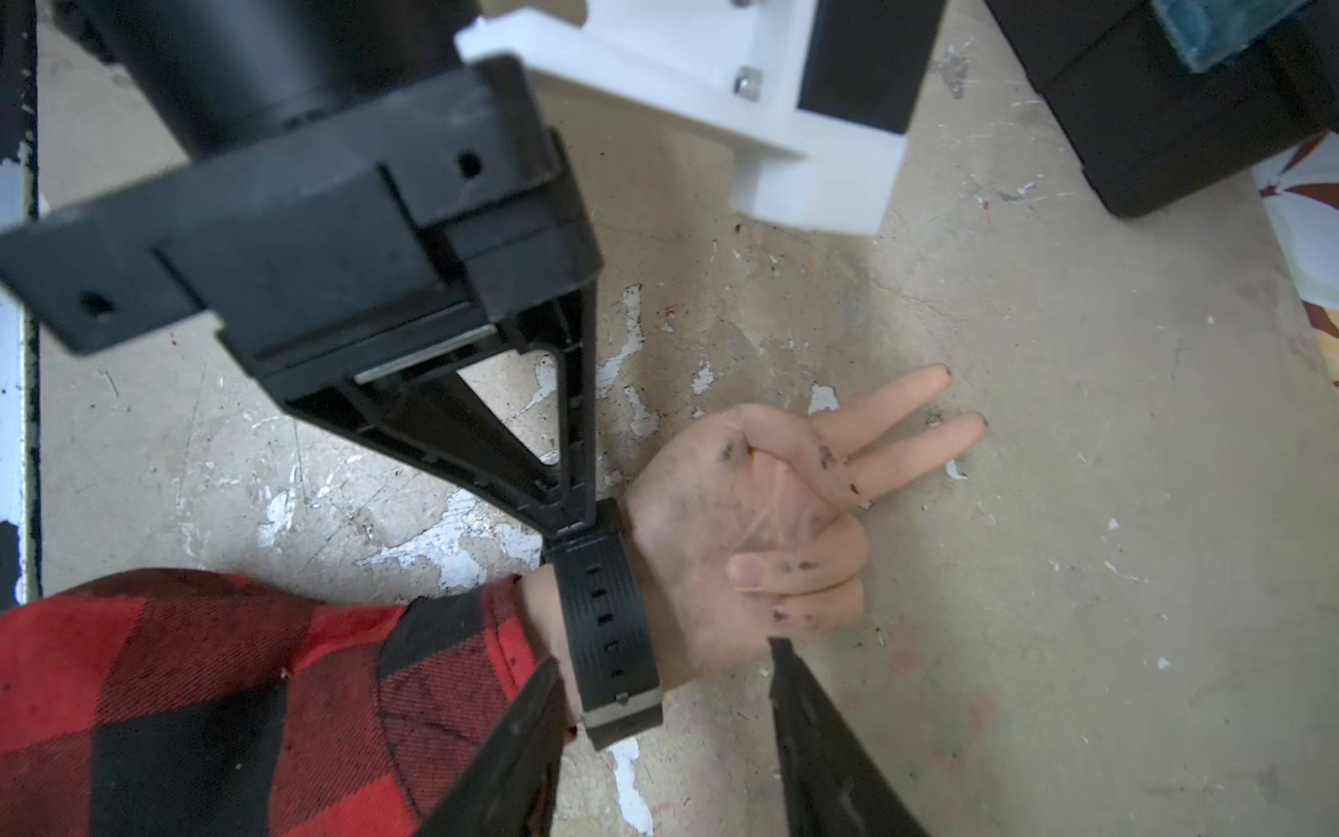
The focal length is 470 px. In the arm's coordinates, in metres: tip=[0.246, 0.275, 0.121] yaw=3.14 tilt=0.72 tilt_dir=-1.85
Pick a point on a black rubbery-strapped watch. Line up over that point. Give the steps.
Black rubbery-strapped watch: at (597, 585)
Where the gripper would land: (639, 645)
Gap right in the image ≈ -0.012 m
Gap up in the image ≈ 0.015 m
Image right, in the arm's axes = (cos(yaw), sin(yaw)) = (cos(3.14), sin(3.14)) = (-1.000, 0.002)
Image up, in the arm's axes = (-sin(yaw), cos(yaw)) = (-0.002, -1.000)
Move = gap right · image right + gap up · image up = -0.012 · (-1.000, 0.002) + 0.015 · (-0.002, -1.000) = (0.012, -0.015) m
Target = tip + move = (0.246, 0.275) + (0.012, -0.015) = (0.258, 0.260) m
Distance to move = √(0.012² + (-0.015)²) = 0.019 m
Lined up before the move (within 0.02 m)? 0.019 < 0.02, so yes
